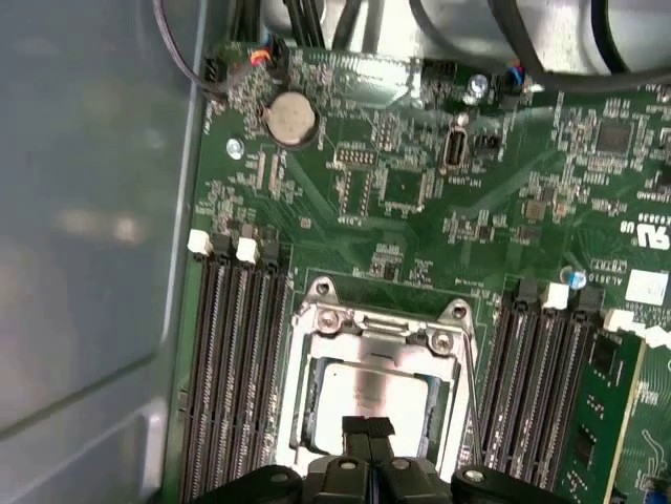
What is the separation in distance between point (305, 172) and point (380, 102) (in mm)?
41

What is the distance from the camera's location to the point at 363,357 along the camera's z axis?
16.8 centimetres

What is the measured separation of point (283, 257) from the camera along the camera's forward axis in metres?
0.176

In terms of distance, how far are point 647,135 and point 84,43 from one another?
0.189 metres

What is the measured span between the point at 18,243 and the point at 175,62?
89 mm

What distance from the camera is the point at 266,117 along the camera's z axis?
167 mm

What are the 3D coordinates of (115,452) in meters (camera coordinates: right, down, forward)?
(-0.087, 0.076, 0.162)

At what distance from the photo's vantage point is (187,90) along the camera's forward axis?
16.6 centimetres

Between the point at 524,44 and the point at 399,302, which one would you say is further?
the point at 399,302

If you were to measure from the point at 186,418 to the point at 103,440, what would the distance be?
0.040m

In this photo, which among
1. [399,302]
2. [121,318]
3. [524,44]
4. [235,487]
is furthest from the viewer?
[399,302]

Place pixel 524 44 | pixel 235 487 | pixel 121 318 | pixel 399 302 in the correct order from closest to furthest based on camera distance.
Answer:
pixel 235 487 < pixel 524 44 < pixel 121 318 < pixel 399 302

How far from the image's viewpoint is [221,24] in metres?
0.180

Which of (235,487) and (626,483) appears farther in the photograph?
(626,483)

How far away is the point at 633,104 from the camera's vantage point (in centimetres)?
15.1

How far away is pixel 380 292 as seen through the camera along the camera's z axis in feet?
0.561

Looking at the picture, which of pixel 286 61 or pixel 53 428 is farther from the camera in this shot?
pixel 286 61

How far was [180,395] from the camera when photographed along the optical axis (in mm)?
188

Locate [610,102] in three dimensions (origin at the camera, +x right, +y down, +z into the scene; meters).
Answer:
(0.102, -0.058, 0.152)

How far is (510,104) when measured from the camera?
0.157m

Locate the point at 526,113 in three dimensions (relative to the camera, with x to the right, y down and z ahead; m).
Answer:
(0.073, -0.055, 0.157)

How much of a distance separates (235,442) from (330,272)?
0.291 feet

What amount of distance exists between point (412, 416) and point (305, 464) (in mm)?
50
